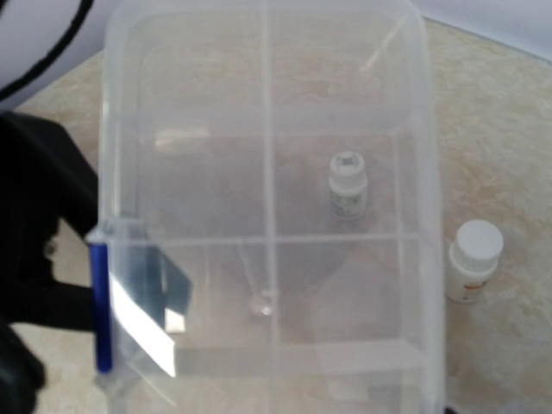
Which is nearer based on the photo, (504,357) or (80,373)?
(504,357)

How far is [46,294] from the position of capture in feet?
0.394

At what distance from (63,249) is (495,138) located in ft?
1.336

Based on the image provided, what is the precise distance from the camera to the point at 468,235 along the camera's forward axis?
0.255 meters

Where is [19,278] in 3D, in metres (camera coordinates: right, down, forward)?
(-0.078, 0.022, 0.123)

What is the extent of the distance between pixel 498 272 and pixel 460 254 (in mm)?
67

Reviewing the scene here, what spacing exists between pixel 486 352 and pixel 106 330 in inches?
10.40

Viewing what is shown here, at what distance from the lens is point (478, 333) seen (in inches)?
10.74

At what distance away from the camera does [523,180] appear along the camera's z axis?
343mm

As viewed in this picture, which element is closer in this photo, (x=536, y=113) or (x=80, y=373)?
(x=80, y=373)

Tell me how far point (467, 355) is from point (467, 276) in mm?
54

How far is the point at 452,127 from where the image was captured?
1.290ft

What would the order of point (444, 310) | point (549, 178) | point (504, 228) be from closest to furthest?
point (444, 310) < point (504, 228) < point (549, 178)

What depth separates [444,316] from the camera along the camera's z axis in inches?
11.20

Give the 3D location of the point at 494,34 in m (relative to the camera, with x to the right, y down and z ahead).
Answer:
(0.277, -0.215, 0.490)

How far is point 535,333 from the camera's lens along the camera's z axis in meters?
0.264

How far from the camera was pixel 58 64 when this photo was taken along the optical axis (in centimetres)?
60.0

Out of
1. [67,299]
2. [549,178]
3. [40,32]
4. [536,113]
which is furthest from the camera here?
[40,32]

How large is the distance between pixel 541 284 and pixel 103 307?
30.9 centimetres

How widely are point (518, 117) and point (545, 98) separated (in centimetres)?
4.8

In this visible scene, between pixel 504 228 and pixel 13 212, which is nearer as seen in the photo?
pixel 13 212

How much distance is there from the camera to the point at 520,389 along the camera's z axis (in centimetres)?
24.5

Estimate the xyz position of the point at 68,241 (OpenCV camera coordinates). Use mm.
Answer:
(-185, 31, 379)
